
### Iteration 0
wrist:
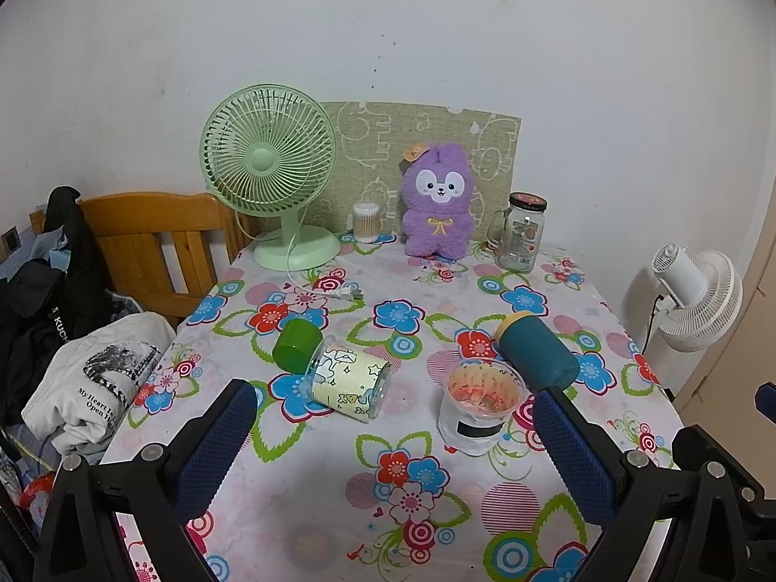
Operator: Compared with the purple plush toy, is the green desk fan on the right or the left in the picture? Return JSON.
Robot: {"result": "left"}

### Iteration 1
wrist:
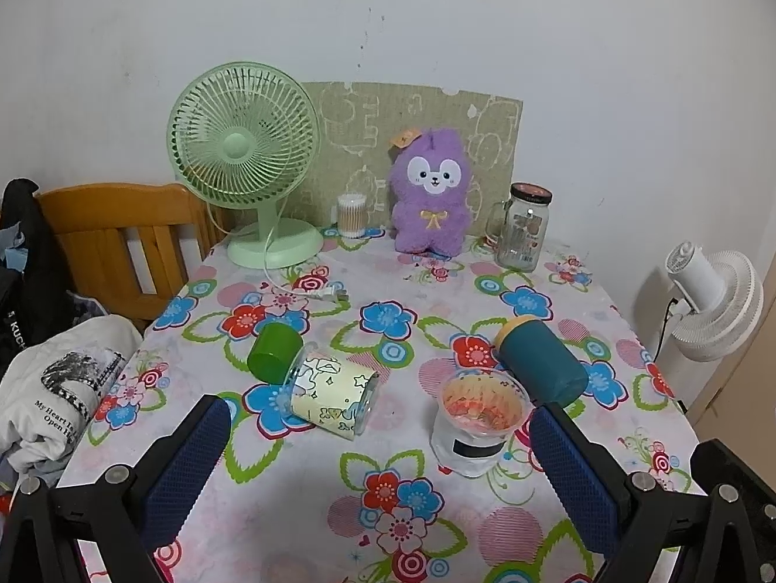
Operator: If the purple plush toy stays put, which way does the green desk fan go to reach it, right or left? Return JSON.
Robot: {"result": "right"}
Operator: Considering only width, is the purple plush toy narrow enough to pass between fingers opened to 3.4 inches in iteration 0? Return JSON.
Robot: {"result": false}
